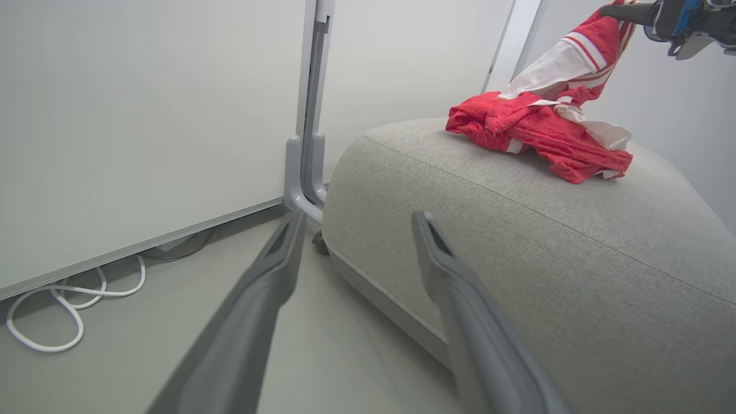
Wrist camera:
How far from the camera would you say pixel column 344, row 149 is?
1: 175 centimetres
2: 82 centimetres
2
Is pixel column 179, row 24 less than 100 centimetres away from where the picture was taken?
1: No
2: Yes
2
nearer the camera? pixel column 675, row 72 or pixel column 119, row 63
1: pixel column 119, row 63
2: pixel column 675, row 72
1
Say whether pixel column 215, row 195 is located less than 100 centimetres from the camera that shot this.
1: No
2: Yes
2
